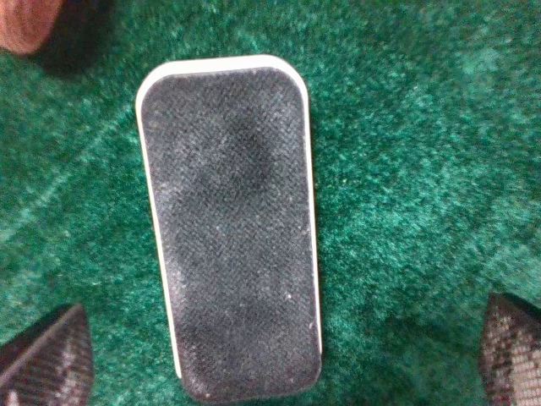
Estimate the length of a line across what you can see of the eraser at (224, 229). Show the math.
Real size ≈ 5.5 cm
Endpoints: (156, 235), (315, 223)
Size in the image = √((315 - 156)² + (235 - 223)²) = 159 px
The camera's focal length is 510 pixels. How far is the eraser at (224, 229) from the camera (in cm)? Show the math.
Depth = focal length · real size / size in the image = 510 · 5.5 / 159 = 17.6 cm
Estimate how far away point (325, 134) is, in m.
0.202
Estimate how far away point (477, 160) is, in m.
0.212
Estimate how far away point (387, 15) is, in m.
0.193
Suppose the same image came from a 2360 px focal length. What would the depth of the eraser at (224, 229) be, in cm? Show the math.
Depth = focal length · real size / size in the image = 2360 · 5.5 / 159 = 81.6 cm
